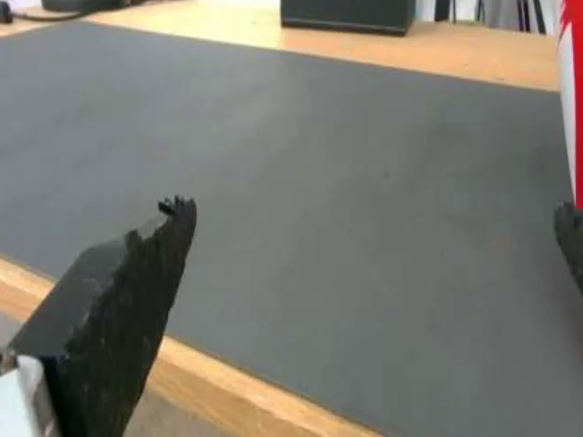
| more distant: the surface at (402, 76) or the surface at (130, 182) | The surface at (402, 76) |
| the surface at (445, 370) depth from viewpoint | 19.6 centimeters |
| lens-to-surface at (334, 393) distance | 19.3 centimeters |
